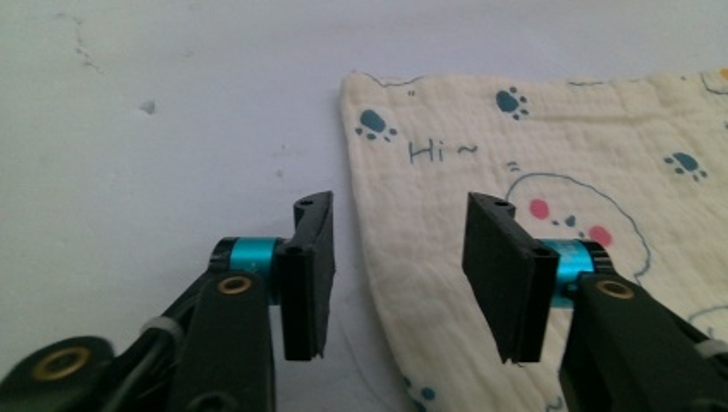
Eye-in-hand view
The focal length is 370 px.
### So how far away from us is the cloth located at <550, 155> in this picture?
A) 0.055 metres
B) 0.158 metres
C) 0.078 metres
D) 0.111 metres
B

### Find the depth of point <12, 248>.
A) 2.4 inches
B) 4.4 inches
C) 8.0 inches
B

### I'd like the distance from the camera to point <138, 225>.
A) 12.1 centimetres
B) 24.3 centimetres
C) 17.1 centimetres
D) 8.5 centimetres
A

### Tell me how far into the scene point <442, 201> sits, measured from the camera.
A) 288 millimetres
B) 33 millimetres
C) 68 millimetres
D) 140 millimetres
D

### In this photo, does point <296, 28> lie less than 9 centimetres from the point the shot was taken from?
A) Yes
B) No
B

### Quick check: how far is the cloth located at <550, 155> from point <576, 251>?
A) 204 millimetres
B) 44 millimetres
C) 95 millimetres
C

